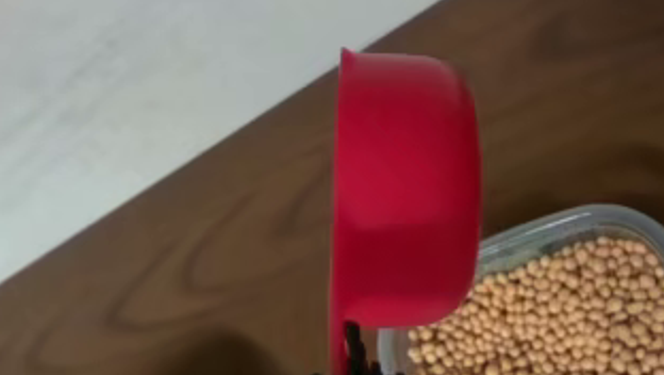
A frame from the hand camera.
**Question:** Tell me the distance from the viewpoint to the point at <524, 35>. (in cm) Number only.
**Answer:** 46.5

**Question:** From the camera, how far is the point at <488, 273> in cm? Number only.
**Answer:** 36.7

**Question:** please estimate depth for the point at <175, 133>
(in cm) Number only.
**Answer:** 57.7

